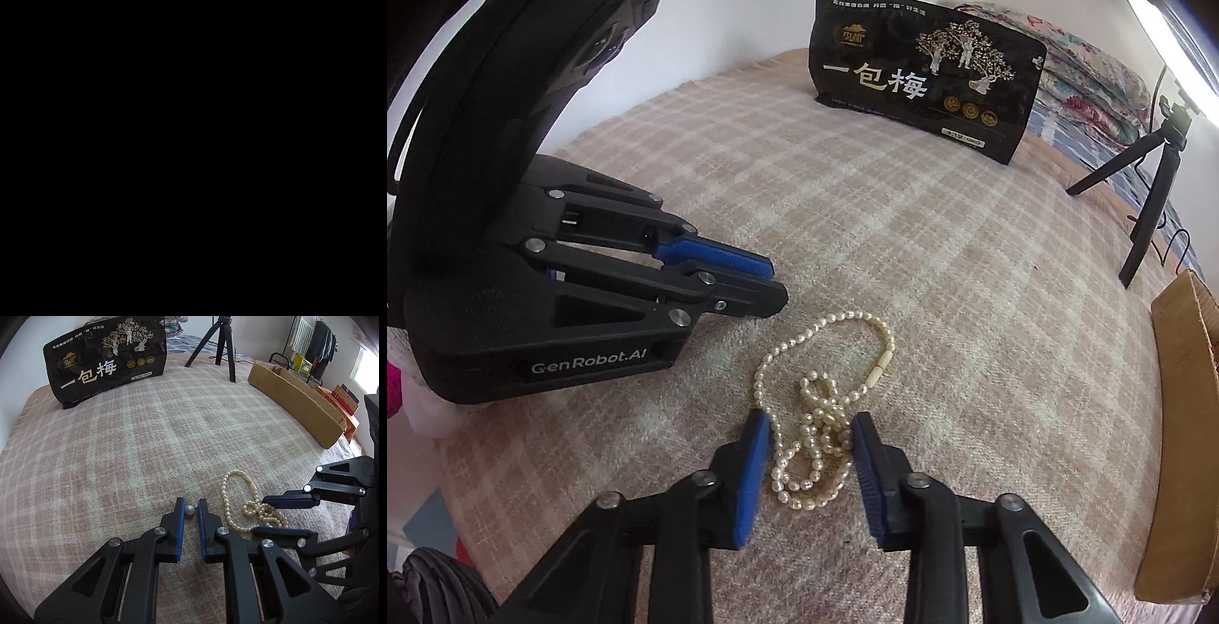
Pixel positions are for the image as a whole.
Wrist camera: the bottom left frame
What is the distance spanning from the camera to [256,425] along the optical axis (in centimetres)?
19.8

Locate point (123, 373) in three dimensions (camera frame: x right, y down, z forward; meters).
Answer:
(-0.125, -0.175, 0.217)

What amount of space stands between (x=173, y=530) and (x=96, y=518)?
7.6cm

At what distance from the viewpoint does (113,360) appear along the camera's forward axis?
18.7 cm

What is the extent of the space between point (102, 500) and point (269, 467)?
0.18 m

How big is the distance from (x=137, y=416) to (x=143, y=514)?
0.13m

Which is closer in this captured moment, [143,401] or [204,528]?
[204,528]

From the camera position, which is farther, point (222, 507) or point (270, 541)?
point (222, 507)

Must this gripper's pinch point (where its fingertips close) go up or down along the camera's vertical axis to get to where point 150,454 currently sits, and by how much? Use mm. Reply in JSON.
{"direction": "up", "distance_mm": 47}

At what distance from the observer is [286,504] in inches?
4.50

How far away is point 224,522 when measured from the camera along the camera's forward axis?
4.64 inches

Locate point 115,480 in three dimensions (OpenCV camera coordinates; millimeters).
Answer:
(-71, 15, 126)

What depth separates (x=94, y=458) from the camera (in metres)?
0.14

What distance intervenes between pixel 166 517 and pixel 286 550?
0.401 ft

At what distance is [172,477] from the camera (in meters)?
0.14

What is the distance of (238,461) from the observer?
15.6 centimetres

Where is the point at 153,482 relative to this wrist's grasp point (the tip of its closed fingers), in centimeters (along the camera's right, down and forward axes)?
(-3.3, -1.9, 0.1)

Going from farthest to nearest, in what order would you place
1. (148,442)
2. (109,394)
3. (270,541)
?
(109,394) > (148,442) > (270,541)

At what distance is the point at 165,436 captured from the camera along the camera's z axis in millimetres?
165

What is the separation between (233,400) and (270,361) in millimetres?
1993

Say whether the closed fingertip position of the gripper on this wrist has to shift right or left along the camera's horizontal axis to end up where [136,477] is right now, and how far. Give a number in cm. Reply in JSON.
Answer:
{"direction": "left", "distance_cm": 5.0}

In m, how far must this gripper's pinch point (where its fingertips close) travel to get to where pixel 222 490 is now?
0.03

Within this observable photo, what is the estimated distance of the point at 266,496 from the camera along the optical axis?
0.423 ft

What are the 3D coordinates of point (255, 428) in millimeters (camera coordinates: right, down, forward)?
(95, -54, 193)

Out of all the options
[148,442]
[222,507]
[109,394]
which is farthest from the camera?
[109,394]

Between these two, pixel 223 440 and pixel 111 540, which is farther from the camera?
pixel 223 440

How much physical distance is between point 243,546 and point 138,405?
0.695ft
